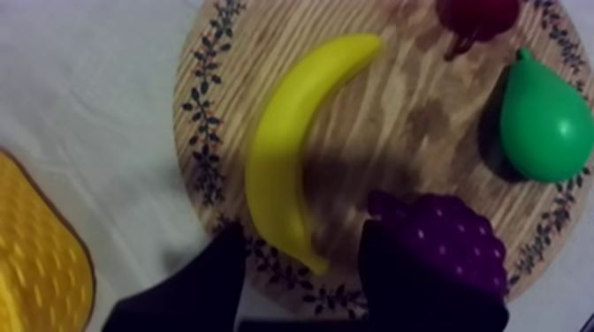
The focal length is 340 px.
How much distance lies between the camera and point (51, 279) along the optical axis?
7.79 inches

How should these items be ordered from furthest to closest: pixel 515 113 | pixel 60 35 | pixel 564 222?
pixel 60 35 > pixel 564 222 > pixel 515 113

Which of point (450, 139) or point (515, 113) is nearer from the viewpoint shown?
point (515, 113)

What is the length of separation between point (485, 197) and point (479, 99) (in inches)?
2.79

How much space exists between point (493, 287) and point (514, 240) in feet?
0.191

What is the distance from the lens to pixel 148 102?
9.69 inches

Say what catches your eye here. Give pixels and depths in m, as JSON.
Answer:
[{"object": "banana", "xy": [281, 150], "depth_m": 0.203}, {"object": "pear", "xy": [544, 119], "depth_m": 0.164}, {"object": "wooden board", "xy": [389, 115], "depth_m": 0.228}]

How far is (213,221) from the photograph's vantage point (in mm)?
233

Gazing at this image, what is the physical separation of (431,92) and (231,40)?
0.146 meters

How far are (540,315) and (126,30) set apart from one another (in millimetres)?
429

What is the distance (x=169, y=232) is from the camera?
25.1 cm

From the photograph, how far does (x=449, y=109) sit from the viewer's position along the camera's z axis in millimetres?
221

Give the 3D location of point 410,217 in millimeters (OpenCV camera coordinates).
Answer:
(66, 29, 190)

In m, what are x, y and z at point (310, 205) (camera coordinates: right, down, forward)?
(0.010, 0.025, 0.236)

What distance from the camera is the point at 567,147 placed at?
159 millimetres

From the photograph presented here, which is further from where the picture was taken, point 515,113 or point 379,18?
point 379,18

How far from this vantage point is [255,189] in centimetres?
20.8

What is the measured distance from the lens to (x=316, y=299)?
9.12 inches
